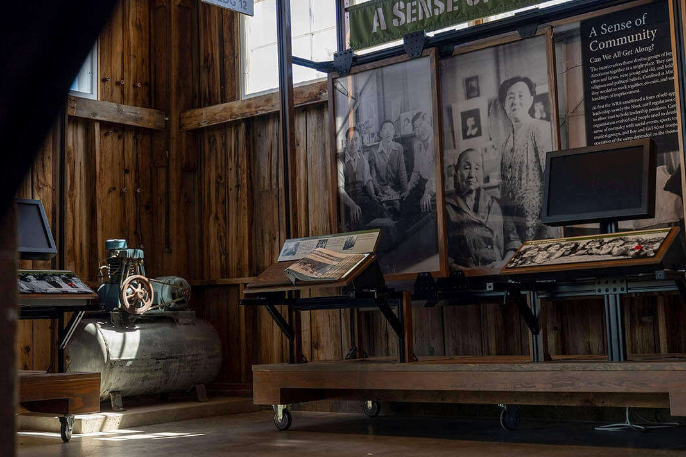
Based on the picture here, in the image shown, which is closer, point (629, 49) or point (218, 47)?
point (629, 49)

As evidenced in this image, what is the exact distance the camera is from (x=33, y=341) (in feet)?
25.4

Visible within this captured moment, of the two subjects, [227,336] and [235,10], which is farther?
[227,336]

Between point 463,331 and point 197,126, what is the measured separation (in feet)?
11.2

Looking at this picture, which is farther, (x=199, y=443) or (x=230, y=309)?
(x=230, y=309)

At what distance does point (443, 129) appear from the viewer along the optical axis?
660 cm

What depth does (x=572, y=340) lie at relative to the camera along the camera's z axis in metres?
6.17

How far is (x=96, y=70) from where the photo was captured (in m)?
8.20

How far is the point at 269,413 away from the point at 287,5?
3241 millimetres

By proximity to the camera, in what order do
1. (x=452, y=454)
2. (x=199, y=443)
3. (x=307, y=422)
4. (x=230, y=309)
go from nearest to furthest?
1. (x=452, y=454)
2. (x=199, y=443)
3. (x=307, y=422)
4. (x=230, y=309)

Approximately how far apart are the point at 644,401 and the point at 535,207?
1.74 metres

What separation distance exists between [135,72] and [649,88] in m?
4.97

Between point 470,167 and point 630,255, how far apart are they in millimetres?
2007

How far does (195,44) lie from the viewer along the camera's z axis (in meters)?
8.84

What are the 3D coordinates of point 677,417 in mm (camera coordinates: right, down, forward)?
(2142, 1211, 5825)

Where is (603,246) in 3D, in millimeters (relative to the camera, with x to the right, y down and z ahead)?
(1394, 94, 4848)

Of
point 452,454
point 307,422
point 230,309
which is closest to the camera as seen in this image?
point 452,454

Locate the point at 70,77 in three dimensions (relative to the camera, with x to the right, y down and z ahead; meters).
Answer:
(-0.16, -0.09, 0.54)

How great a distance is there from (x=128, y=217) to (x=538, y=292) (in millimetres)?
4553

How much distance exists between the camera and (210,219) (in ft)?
28.1

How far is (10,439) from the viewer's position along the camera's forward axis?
81cm

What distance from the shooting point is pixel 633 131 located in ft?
18.6

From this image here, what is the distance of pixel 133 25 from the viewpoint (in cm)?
867
